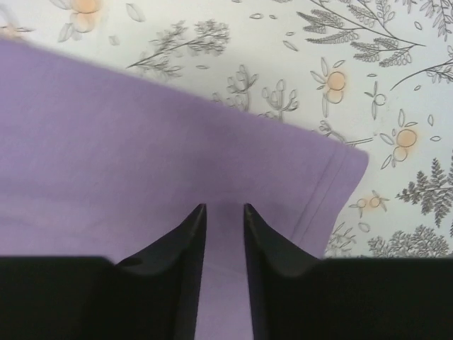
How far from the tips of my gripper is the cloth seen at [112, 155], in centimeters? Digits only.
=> 6.9
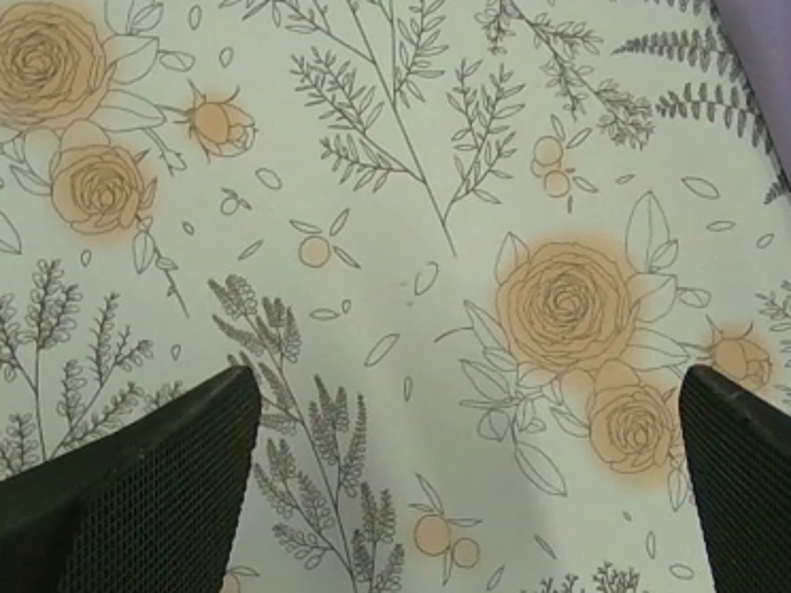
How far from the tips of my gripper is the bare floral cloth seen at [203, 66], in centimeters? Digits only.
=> 15.2
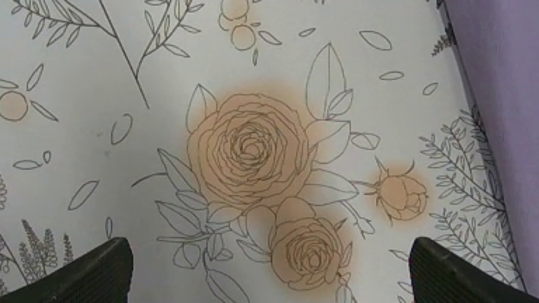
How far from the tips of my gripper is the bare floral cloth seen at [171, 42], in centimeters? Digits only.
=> 7.5
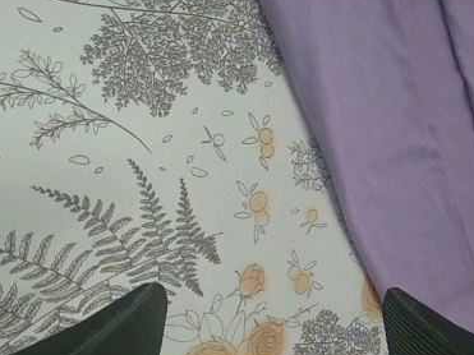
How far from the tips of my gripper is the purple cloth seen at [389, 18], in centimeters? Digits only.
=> 26.2
